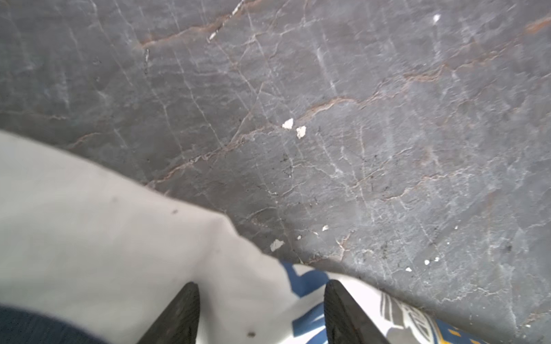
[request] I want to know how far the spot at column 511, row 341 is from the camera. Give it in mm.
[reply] 164 millimetres
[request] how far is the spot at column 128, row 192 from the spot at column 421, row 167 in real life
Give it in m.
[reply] 0.151 metres
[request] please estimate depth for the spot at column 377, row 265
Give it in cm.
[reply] 12.9 centimetres
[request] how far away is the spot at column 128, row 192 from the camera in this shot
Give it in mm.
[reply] 89 millimetres
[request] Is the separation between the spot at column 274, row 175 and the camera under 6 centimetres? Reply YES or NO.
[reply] NO
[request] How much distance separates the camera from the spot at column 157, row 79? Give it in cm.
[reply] 9.2 centimetres
